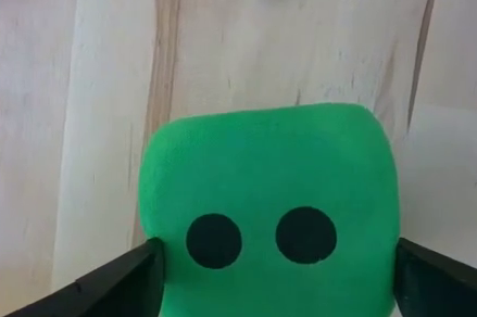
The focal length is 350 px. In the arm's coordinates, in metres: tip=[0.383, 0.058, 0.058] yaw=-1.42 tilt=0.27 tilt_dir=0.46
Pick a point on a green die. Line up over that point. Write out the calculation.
Green die: at (270, 202)
Spot straight below the gripper: (280, 251)
Gap right in the image ~ -0.004 m
Gap up in the image ~ 0.017 m
Image right, in the arm's axes = (cos(yaw), sin(yaw)) = (cos(-1.42), sin(-1.42)) = (0.150, -0.989)
Image up, in the arm's axes = (-sin(yaw), cos(yaw)) = (0.989, 0.150)
Move = gap right * image right + gap up * image up = -0.004 * (0.150, -0.989) + 0.017 * (0.989, 0.150) = (0.016, 0.007) m
New position = tip + move = (0.383, 0.058) + (0.016, 0.007) = (0.399, 0.065) m
Distance to move = sqrt(0.016**2 + 0.007**2) = 0.017 m
Lined up before the move (within 0.02 m)? 0.017 < 0.02, so yes
